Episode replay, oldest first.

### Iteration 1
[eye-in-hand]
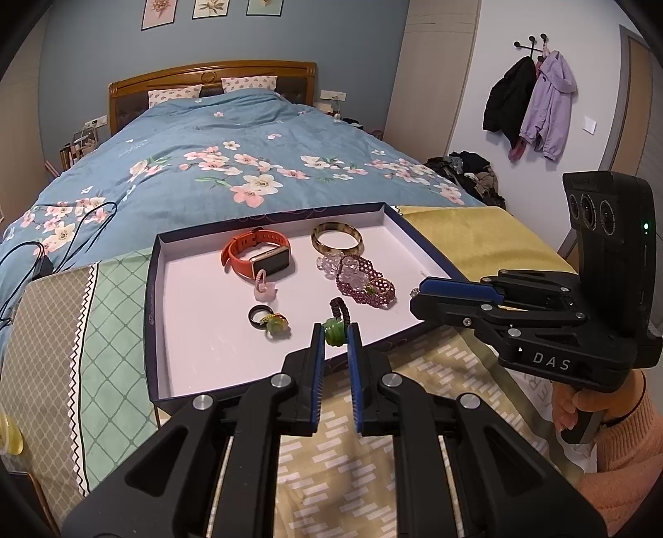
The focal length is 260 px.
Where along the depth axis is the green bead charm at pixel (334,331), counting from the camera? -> ~4.8 in
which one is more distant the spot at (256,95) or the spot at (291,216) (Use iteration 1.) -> The spot at (256,95)

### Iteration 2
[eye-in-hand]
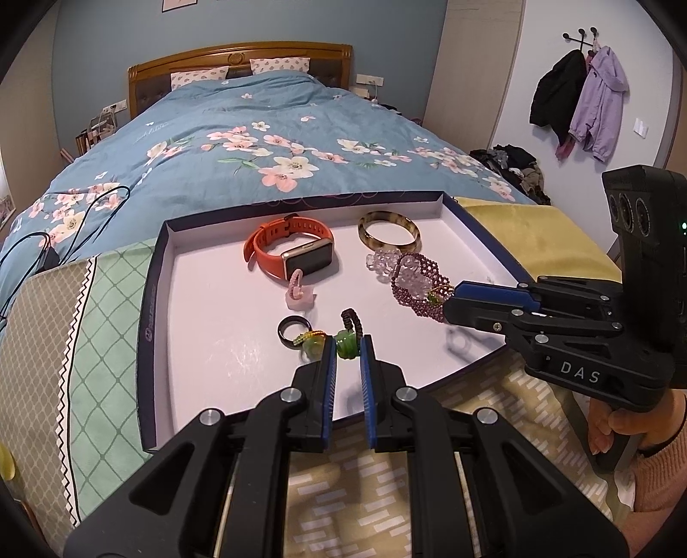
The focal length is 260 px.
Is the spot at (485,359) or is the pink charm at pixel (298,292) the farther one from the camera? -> The pink charm at pixel (298,292)

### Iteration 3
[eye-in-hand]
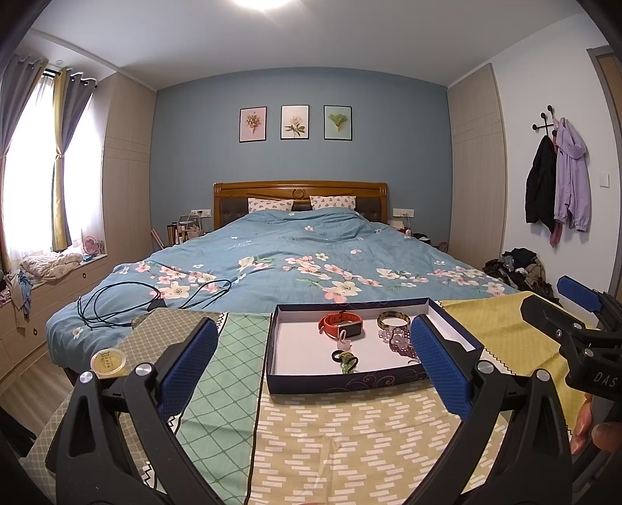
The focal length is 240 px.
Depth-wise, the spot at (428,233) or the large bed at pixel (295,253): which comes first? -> The large bed at pixel (295,253)
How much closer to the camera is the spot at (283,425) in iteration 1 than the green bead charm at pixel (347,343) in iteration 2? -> 2.2 in
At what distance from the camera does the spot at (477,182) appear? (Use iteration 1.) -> ~55.7 in
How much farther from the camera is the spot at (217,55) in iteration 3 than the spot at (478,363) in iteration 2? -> 59.9 in
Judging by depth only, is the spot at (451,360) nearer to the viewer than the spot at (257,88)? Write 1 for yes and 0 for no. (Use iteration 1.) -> 1
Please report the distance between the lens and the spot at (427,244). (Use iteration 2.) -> ~10.2 in
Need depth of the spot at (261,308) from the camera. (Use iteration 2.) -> ~7.1 in
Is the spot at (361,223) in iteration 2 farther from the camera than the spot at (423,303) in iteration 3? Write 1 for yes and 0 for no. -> 0
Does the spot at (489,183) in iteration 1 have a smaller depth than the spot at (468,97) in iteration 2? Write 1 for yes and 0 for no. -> 1
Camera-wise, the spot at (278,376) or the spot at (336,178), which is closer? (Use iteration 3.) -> The spot at (278,376)
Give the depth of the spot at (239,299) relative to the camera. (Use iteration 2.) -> ~7.1 in
